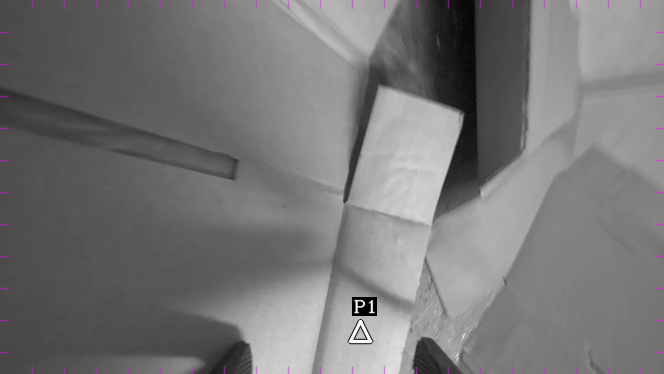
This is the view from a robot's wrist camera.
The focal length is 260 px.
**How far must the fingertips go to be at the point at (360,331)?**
3.2 centimeters.

